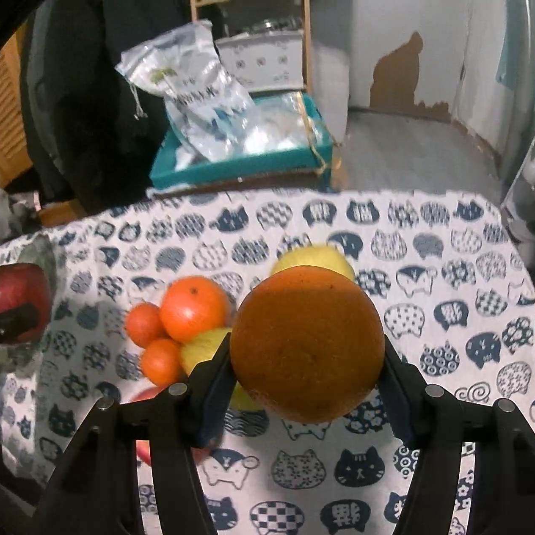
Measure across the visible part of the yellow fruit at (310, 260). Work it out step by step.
Real size ≈ 5.8 cm
Opposite edges: (280, 258), (349, 263)
Size in the image = √((349 - 280)² + (263 - 258)²) = 69 px
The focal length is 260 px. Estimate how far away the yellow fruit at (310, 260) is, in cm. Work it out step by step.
Depth = focal length × real size / size in the image = 260 × 5.8 / 69 = 21.9 cm
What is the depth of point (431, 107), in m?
1.282
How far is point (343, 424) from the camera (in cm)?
19.2
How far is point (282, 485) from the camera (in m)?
0.155
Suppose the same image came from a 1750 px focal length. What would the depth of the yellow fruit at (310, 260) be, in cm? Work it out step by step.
Depth = focal length × real size / size in the image = 1750 × 5.8 / 69 = 147.1 cm
